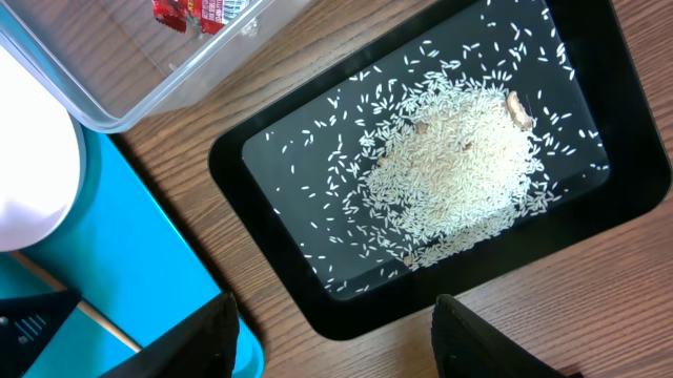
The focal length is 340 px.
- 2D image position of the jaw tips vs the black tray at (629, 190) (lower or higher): lower
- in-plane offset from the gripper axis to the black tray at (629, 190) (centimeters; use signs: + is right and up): (21.9, -3.5)
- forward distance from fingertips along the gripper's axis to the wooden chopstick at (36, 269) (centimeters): 19.2
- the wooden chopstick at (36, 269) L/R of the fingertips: left
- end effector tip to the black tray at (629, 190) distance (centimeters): 27.2
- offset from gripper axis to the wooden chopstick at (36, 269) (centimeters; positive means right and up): (-29.0, -13.8)
